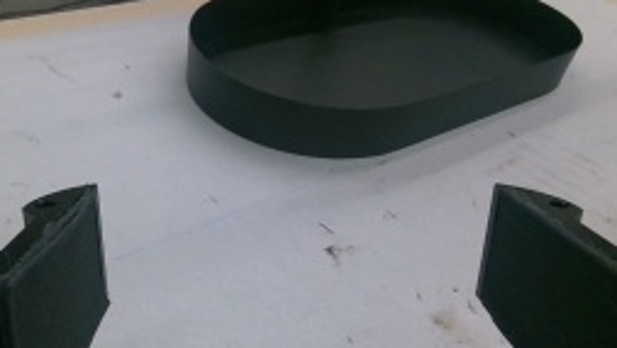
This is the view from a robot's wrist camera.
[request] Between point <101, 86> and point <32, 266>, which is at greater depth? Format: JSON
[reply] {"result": "point <101, 86>"}
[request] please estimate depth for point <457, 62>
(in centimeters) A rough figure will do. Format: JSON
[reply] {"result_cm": 40}
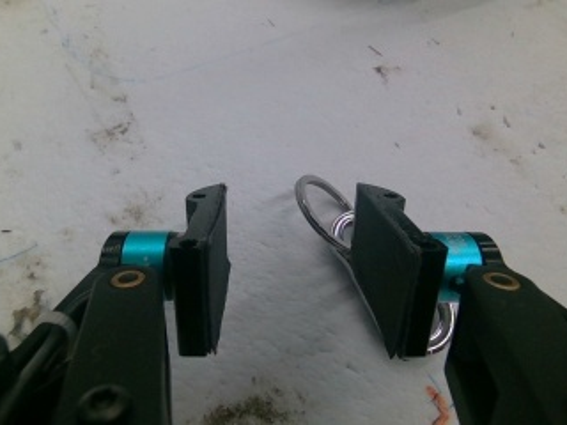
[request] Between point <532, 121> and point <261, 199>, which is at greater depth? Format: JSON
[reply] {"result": "point <532, 121>"}
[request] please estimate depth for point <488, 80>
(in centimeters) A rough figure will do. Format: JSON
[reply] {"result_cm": 19}
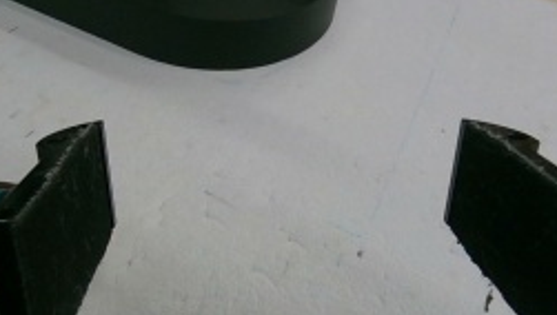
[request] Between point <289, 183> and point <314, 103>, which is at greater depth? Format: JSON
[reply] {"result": "point <314, 103>"}
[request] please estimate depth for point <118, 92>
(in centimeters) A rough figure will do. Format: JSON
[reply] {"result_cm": 23}
